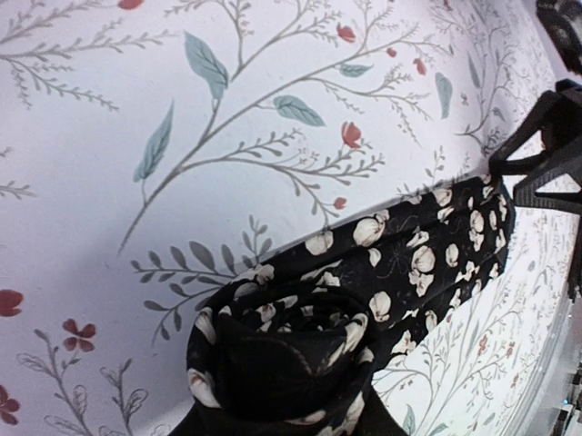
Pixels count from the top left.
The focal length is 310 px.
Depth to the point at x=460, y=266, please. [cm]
14.7
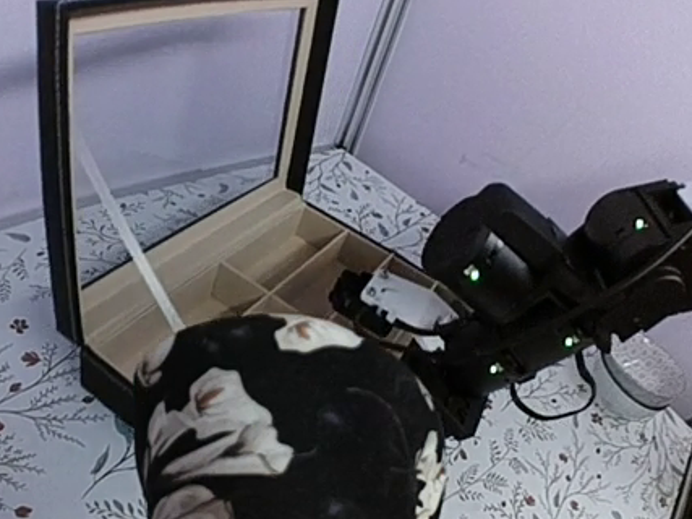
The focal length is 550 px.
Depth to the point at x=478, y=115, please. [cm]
81.4
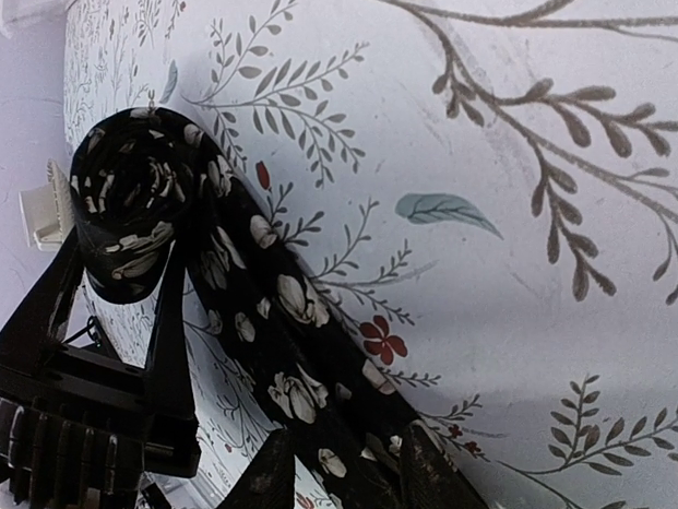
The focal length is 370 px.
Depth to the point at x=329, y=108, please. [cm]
9.0
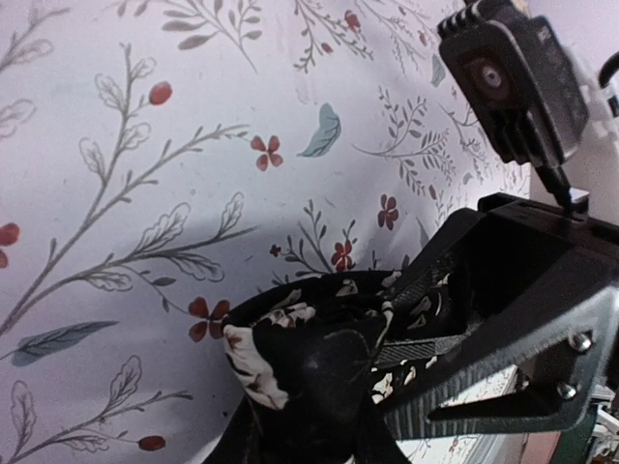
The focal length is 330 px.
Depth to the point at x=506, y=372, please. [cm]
32.6
